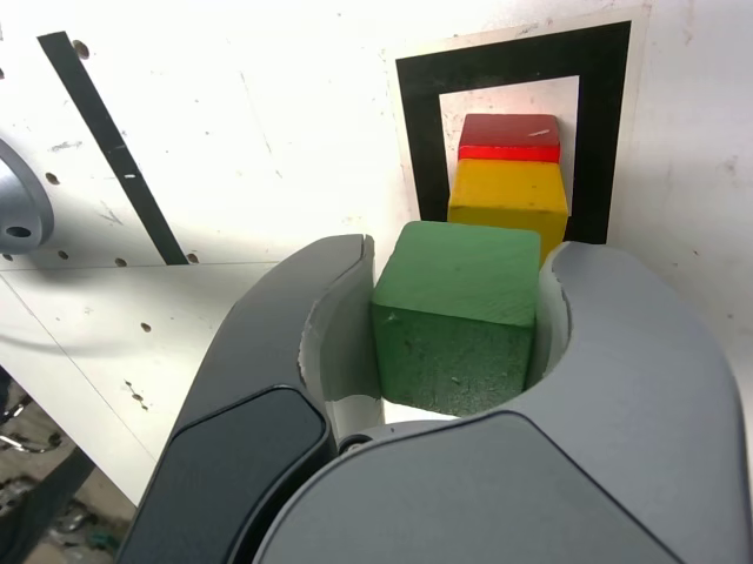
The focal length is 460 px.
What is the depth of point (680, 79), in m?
0.19
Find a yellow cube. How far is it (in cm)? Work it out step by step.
Pixel: (515, 194)
Endpoints: (453, 190), (566, 217)
Size in pixels = √((566 - 453)² + (217 - 190)²) = 116 px
Actual size ≈ 4.1 cm
Depth = focal length × actual size / size in pixels = 460 × 4.1 / 116 = 16.3 cm
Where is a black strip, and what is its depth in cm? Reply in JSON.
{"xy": [55, 44], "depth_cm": 24.4}
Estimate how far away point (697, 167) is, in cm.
21.1
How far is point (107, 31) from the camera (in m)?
0.23
